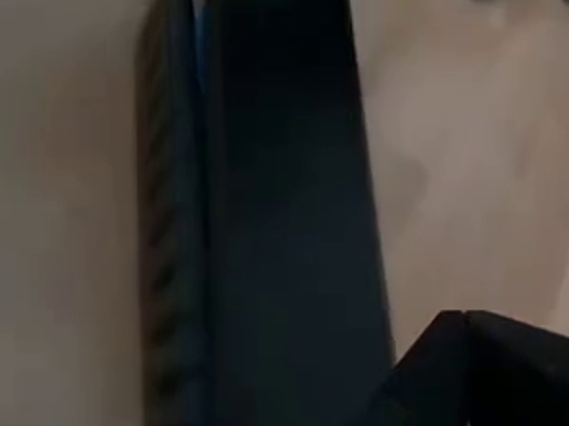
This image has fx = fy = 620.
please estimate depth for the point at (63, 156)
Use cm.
20.6 centimetres, roughly.
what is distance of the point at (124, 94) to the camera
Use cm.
22.4 centimetres.
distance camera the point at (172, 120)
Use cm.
The point at (172, 120) sits about 17.9 centimetres away.
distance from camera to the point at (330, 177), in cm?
Estimated at 17.8 centimetres.
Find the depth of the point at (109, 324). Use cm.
Close to 18.9 centimetres.
